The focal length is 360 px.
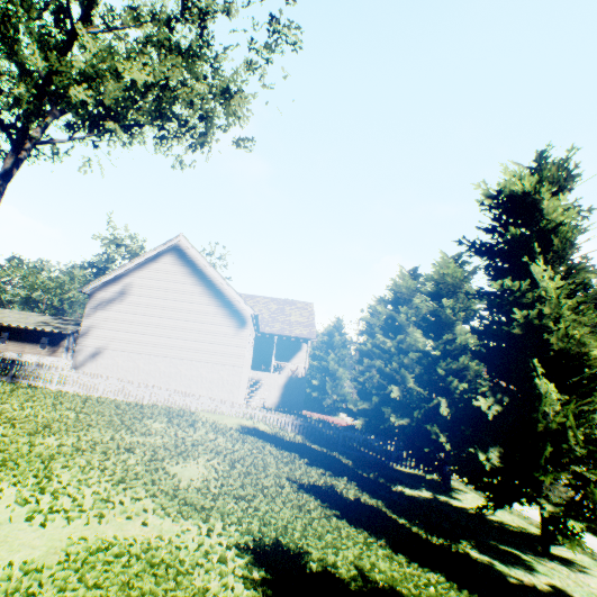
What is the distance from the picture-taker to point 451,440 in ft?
40.4

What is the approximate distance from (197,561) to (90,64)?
21.3 m

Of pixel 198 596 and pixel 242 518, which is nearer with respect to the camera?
pixel 198 596

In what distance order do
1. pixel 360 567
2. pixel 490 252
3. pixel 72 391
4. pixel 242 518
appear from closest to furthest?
pixel 360 567 < pixel 242 518 < pixel 490 252 < pixel 72 391

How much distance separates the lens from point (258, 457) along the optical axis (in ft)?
39.1

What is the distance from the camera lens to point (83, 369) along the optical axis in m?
20.8

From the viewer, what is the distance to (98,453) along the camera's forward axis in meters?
8.57

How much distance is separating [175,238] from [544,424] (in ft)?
66.5

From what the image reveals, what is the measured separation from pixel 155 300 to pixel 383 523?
18.0 metres

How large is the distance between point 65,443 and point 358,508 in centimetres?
785

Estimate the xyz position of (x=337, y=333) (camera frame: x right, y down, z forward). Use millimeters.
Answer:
(4745, 4371, 45464)

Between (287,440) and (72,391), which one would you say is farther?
(72,391)

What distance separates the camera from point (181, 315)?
22026 millimetres

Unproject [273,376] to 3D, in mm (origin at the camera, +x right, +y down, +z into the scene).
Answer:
(-2274, 6811, 31552)

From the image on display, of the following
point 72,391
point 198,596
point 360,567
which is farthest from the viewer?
point 72,391

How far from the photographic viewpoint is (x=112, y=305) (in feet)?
71.3

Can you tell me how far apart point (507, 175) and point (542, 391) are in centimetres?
674

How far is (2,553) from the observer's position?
414cm

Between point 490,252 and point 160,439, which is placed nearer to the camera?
point 160,439

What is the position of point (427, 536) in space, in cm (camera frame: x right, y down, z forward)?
(334, 624, 979)

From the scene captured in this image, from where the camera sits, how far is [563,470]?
986 centimetres

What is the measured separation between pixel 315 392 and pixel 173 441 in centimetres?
3339

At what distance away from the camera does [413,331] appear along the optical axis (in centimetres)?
2163
